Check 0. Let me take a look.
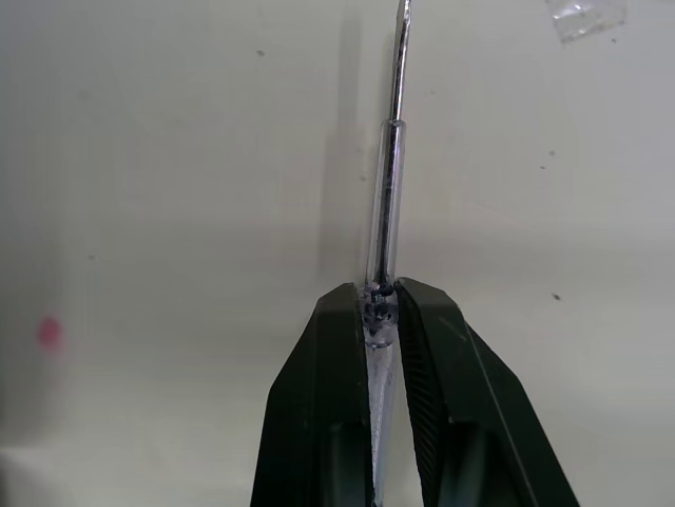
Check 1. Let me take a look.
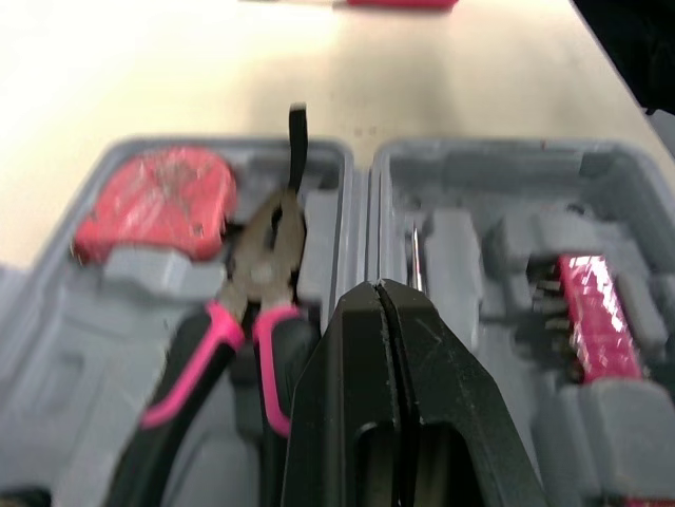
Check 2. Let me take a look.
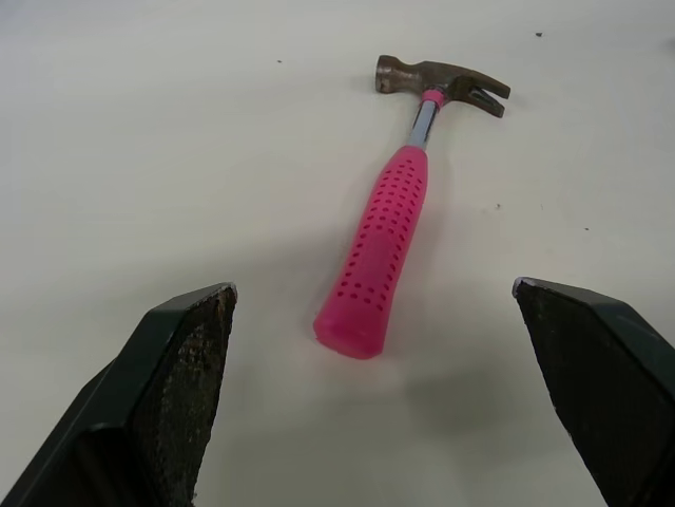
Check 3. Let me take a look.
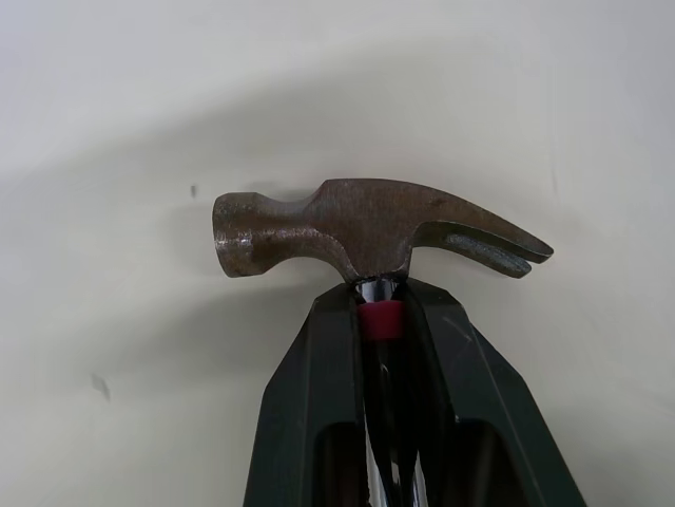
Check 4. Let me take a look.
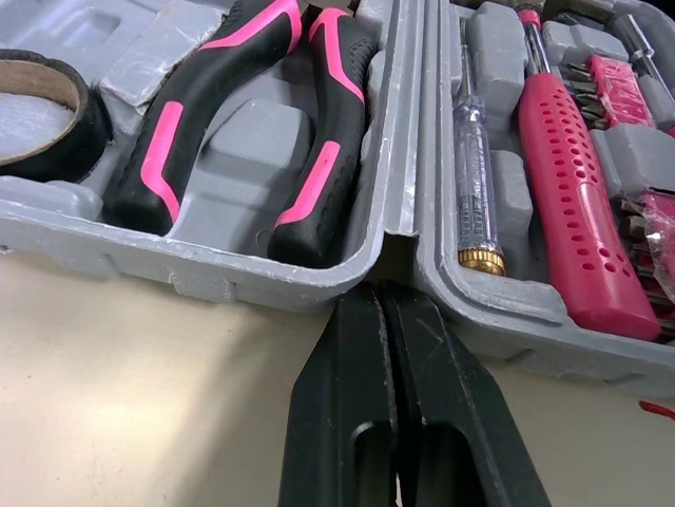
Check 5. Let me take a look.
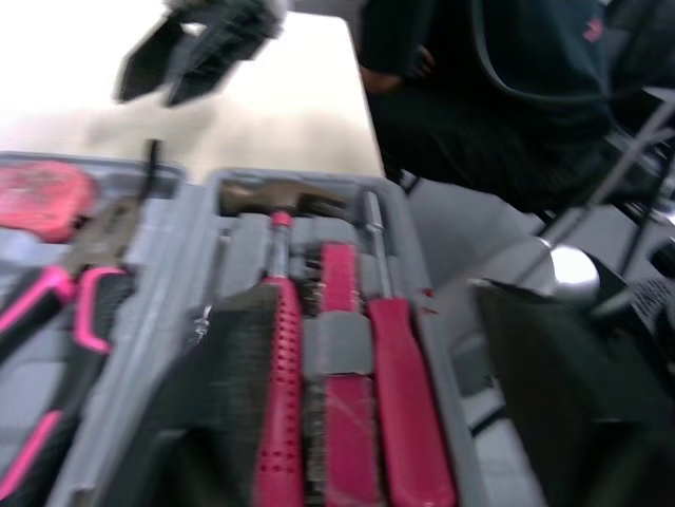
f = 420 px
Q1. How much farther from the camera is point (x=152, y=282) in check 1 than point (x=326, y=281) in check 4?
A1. 3 inches

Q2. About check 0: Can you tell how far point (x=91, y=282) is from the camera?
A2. around 4 inches

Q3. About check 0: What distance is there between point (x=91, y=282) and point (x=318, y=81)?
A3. around 3 inches

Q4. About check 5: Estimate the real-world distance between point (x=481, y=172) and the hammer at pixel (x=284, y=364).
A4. around 33 inches

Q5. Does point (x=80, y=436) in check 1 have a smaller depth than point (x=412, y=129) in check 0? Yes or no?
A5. no

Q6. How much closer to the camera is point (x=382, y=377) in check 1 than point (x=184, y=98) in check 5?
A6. 7 inches

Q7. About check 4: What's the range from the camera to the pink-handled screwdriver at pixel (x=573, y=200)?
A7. around 4 inches

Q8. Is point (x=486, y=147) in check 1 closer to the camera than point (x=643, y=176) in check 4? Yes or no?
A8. no

